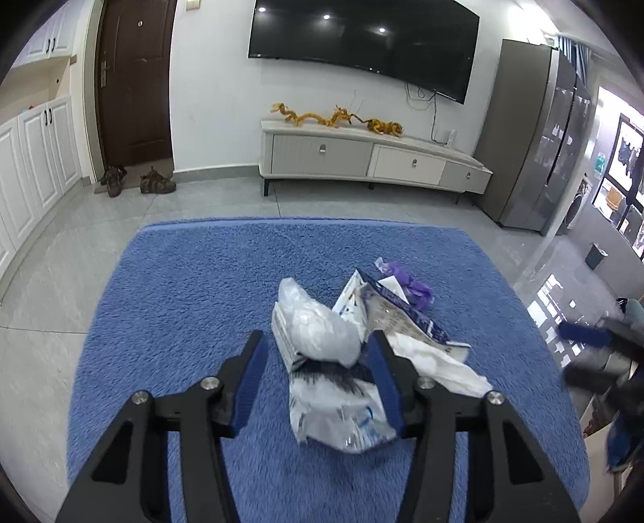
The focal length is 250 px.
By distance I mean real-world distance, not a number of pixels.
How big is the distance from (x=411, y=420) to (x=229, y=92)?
1.62 meters

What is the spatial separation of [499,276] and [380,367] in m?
0.38

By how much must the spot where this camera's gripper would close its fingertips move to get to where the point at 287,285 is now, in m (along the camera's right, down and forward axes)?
(-0.025, -0.024, 0.066)

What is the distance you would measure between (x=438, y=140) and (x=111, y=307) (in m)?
2.16

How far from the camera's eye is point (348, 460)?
0.483 feet

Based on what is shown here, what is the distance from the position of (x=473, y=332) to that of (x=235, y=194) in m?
1.42

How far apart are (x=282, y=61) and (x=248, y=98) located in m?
0.31

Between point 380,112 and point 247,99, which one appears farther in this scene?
point 380,112

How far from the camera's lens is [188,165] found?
1.38m

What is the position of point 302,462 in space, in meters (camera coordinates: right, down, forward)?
(-0.012, 0.142, 0.143)

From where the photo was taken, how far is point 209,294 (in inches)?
9.61

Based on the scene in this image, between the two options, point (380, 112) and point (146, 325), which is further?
point (380, 112)

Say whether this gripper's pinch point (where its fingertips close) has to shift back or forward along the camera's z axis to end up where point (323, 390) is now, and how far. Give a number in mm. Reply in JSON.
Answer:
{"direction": "forward", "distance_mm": 31}

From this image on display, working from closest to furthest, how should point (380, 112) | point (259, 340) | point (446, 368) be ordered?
point (259, 340)
point (446, 368)
point (380, 112)

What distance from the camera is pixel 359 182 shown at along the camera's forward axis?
1.70 m

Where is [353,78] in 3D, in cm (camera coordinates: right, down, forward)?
(22.3, -121.4, 120.0)

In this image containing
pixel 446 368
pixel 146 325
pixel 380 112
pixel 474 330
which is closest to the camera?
pixel 446 368

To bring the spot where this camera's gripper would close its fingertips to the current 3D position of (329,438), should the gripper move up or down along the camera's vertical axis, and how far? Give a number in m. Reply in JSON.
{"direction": "down", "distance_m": 0.082}

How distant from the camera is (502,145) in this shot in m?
1.43

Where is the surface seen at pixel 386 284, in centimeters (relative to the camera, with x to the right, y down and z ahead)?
(6.5, 1.3, 23.3)

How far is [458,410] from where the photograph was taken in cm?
6.3

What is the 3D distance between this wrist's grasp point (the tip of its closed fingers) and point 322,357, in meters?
0.04

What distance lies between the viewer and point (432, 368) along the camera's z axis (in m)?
0.16

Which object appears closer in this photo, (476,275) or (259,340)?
(259,340)

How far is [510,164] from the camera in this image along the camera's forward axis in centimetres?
139.8

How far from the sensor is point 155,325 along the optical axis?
0.20m

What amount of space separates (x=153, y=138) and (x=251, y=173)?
1.12 m
